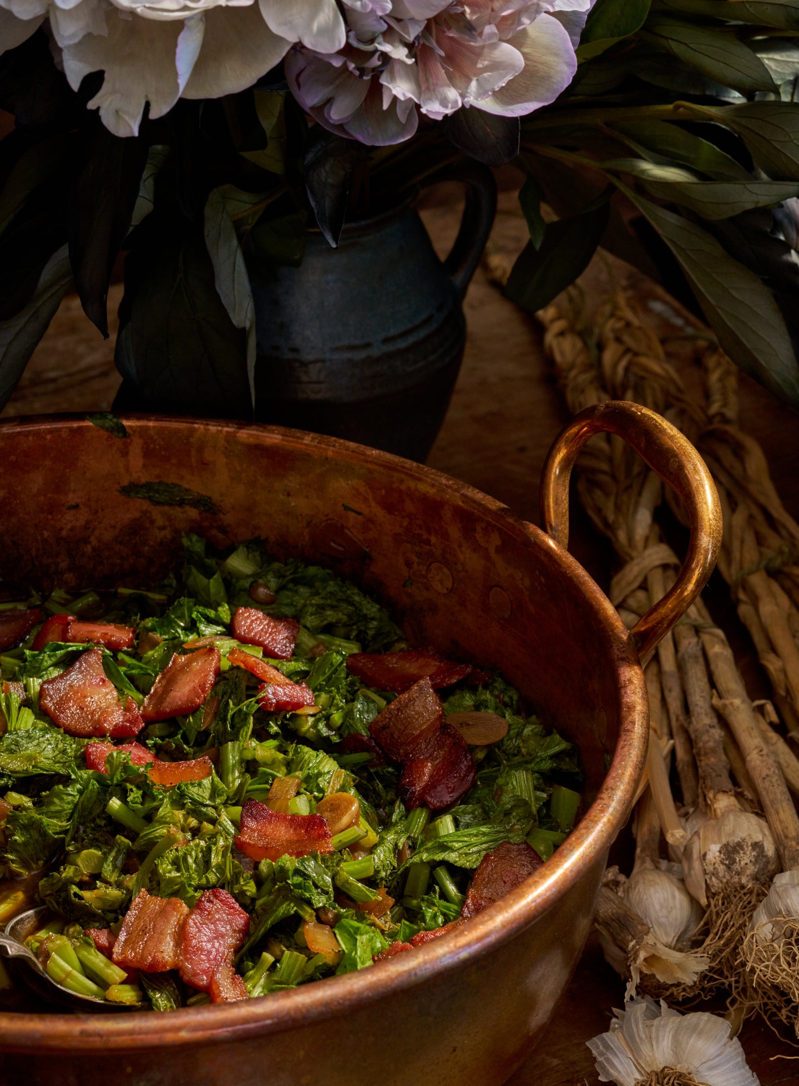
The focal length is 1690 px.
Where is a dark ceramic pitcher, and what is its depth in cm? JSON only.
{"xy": [371, 328], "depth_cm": 111.4}
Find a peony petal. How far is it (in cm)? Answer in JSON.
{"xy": [127, 70], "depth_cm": 85.8}
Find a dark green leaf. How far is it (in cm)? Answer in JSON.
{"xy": [102, 213], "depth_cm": 97.8}
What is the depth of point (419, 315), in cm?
113.7
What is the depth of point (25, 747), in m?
0.977
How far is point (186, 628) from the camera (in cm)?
106.6
